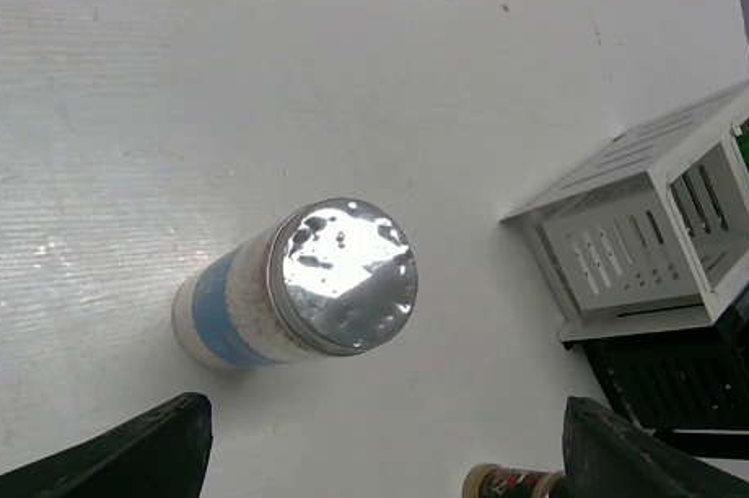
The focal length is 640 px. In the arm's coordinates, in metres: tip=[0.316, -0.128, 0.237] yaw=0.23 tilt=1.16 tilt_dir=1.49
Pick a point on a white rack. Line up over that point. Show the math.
White rack: at (658, 230)
Where the gripper would land: (152, 432)
Error right in the image ≈ 0.264 m
Error up in the image ≈ 0.128 m
Image right, in the arm's axes = (cos(yaw), sin(yaw)) = (cos(0.23), sin(0.23)) = (0.974, 0.228)
Image up, in the arm's axes = (-sin(yaw), cos(yaw)) = (-0.228, 0.974)
Move = error right * image right + error up * image up = 0.264 * (0.974, 0.228) + 0.128 * (-0.228, 0.974) = (0.228, 0.185) m
New position = tip + move = (0.316, -0.128) + (0.228, 0.185) = (0.544, 0.057) m
Length of the move = sqrt(0.228^2 + 0.185^2) = 0.294 m
Lined up before moving (within 0.02 m)? 0.294 >= 0.02, so no
